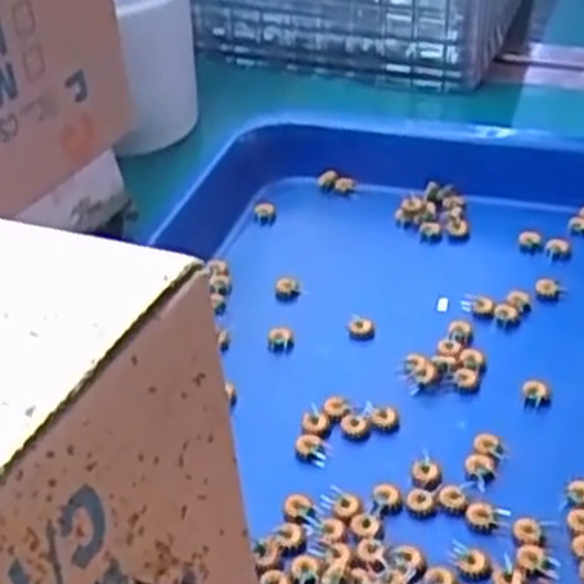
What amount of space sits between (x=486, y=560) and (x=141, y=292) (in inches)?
10.47

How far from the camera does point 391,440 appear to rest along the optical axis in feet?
1.484

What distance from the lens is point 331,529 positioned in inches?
16.22

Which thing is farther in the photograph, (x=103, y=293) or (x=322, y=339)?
(x=322, y=339)

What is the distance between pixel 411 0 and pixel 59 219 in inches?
12.49

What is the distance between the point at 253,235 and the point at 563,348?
0.207 meters

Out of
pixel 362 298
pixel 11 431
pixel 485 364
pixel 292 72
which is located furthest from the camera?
pixel 292 72

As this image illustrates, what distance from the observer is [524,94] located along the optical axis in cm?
74.7

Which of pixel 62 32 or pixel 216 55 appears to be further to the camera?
pixel 216 55

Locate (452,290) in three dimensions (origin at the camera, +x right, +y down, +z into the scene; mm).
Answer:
(91, -1, 550)

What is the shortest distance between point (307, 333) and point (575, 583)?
0.663ft

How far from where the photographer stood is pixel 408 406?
47.0cm

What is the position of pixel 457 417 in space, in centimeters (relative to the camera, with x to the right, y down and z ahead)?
(7.9, 6.0, 46.5)

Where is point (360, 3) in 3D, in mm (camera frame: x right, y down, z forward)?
(52, -213, 733)

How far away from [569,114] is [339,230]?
0.233m

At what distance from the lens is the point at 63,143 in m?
0.529

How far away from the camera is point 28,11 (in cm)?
48.0

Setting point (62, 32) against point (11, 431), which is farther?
point (62, 32)

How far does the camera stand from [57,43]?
1.654ft

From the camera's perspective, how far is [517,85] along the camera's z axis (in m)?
0.753

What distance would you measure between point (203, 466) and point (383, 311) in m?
0.345

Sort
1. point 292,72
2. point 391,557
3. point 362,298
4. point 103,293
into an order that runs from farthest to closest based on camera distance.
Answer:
point 292,72 → point 362,298 → point 391,557 → point 103,293

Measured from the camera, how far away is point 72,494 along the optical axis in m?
0.155
